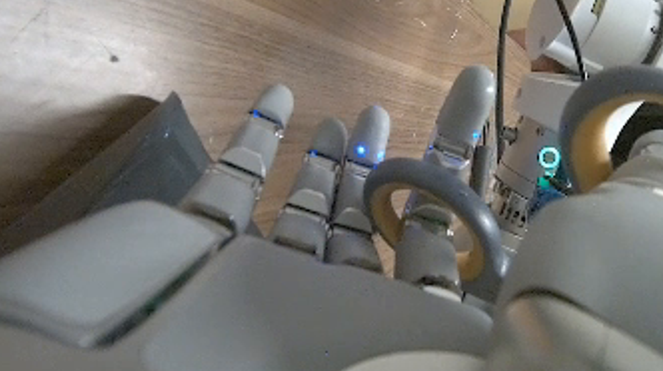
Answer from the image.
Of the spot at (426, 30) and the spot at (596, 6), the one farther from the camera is the spot at (426, 30).
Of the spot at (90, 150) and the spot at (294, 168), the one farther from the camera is the spot at (294, 168).
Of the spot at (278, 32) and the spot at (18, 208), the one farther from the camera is the spot at (278, 32).
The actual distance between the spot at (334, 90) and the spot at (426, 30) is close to 177mm.
